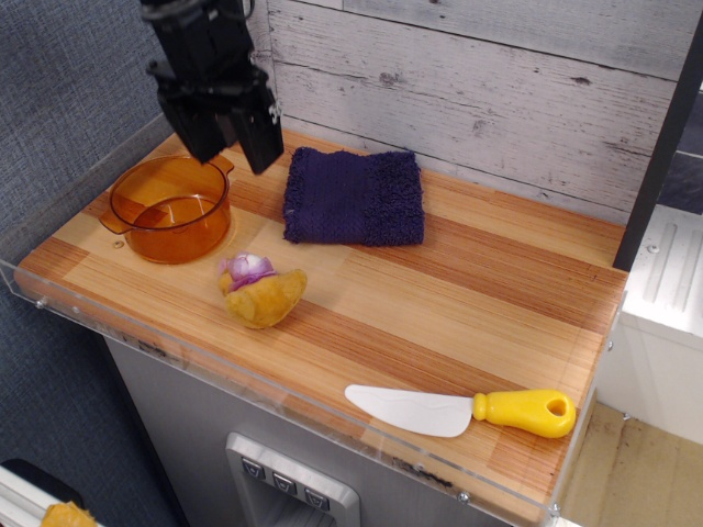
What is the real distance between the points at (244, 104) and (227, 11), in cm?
5.6
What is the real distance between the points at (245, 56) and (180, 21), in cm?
4.8
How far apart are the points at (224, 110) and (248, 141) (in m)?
0.03
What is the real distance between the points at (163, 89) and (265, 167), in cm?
9.1
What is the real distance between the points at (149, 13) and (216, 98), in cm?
6.5
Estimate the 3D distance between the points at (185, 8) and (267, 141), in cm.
9.2
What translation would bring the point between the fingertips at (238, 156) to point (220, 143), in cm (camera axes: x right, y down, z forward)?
-1.6, -1.2, 1.8
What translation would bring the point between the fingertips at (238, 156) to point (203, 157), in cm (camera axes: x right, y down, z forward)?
-2.6, -0.1, 1.0
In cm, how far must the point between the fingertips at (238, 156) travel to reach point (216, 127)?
3.0
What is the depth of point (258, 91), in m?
0.38
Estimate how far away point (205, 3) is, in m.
0.38
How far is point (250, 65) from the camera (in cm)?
39.4
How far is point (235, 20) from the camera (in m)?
0.40
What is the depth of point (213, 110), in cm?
41.9
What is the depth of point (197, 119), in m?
0.45
